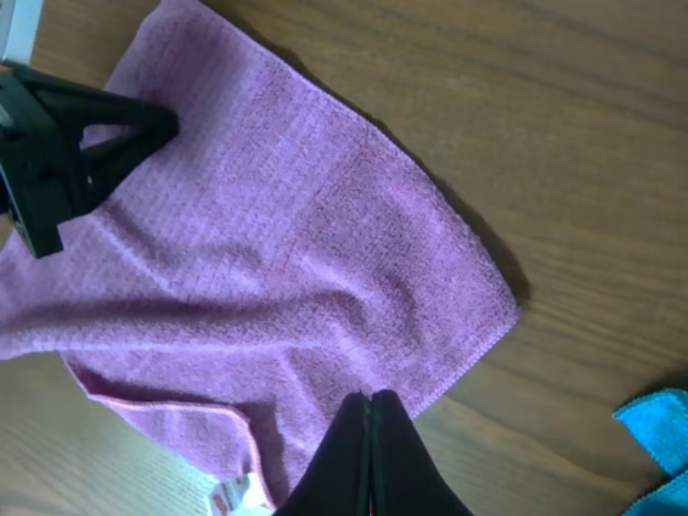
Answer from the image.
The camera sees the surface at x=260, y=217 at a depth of 28.9 cm.
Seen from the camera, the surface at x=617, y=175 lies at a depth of 22.7 cm.
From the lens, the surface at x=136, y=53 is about 30.5 cm away.
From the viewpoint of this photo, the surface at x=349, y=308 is 27.5 cm away.
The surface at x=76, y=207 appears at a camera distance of 23.9 cm.
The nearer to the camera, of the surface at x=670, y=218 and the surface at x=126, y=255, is the surface at x=670, y=218.
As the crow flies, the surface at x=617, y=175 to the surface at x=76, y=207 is 27.3 cm.
